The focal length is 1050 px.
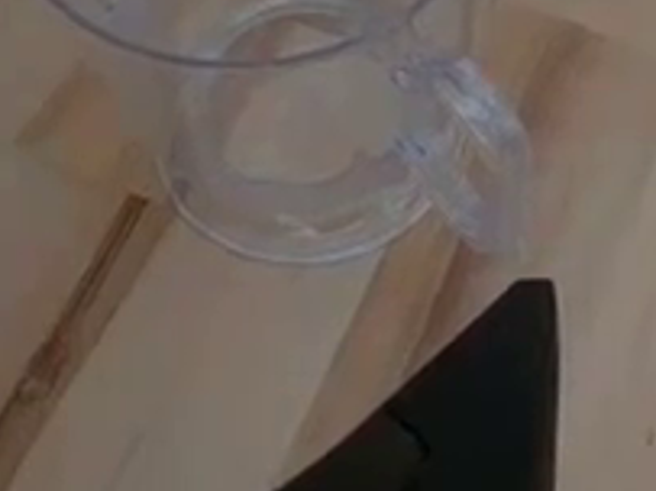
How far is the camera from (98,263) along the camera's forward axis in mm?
225

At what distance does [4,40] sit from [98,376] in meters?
0.08

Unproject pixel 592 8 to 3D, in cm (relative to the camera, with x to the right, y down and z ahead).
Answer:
(6.2, -5.6, 23.7)

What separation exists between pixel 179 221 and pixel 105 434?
44mm

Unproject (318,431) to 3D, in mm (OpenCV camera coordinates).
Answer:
(-1, 35, 208)

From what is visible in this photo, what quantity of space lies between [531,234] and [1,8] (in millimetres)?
129

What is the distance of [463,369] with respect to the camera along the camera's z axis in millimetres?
84

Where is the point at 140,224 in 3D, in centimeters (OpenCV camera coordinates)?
(-3.7, -0.5, 22.7)

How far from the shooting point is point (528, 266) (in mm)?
216

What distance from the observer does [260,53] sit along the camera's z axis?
24.0cm

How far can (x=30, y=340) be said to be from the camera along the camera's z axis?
22.1 cm

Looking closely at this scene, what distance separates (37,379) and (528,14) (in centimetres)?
12.9

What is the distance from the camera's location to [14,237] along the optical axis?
22.9 centimetres

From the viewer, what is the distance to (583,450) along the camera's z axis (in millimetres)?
202

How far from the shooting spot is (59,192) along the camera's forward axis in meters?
0.23

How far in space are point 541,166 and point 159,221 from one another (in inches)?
3.17

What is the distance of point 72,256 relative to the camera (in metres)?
0.23
